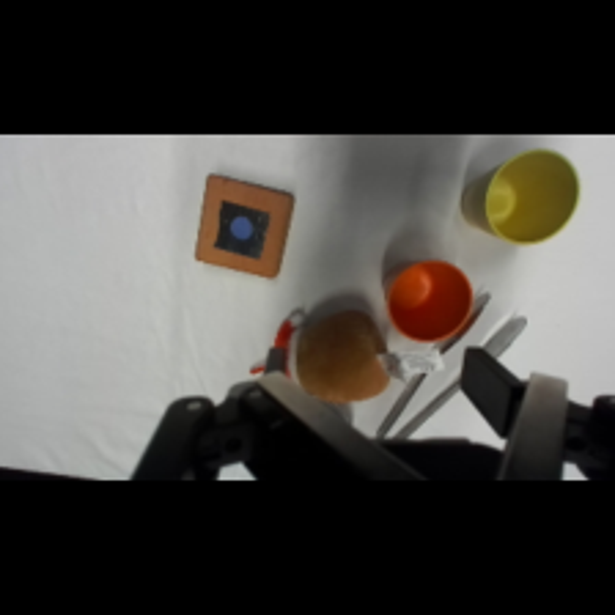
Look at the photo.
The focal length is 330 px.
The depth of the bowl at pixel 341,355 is 35cm.
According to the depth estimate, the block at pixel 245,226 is 34cm from the camera.
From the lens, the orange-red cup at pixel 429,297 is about 38cm away.
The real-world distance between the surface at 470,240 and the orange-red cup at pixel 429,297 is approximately 8cm.
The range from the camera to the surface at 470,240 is 38cm.
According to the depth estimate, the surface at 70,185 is 37cm from the camera.
